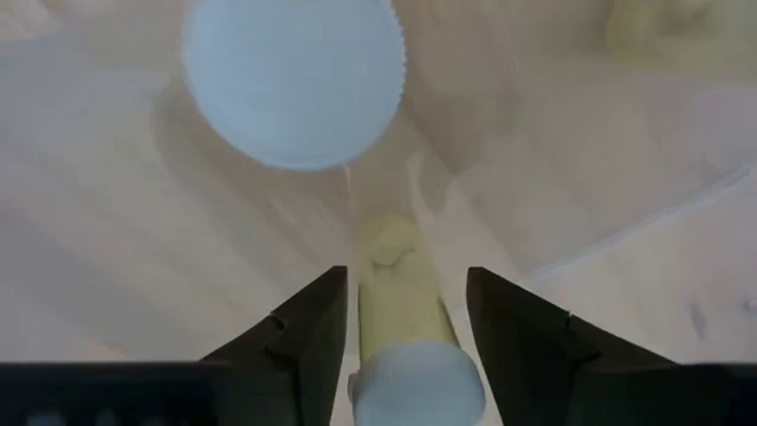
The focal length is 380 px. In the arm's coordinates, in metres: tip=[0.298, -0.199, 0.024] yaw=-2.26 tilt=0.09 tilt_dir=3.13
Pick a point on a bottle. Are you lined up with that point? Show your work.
Bottle: pixel (402, 320)
Where the gripper would land: (414, 278)
Offset right in the image ≈ -0.005 m
Offset up in the image ≈ 0.000 m
Image right, in the arm's axes = (cos(yaw), sin(yaw)) = (cos(-2.26), sin(-2.26)) = (-0.636, -0.772)
Image up, in the arm's axes = (-sin(yaw), cos(yaw)) = (0.772, -0.636)
Move = offset right × image right + offset up × image up = -0.005 × (-0.636, -0.772) + 0.000 × (0.772, -0.636) = (0.003, 0.004) m
Goal = tip + move = (0.298, -0.199) + (0.003, 0.004) = (0.301, -0.195) m
Length of the move = √(0.003² + 0.004²) = 0.005 m
Lined up (within 0.02 m)? 0.005 < 0.02, so yes
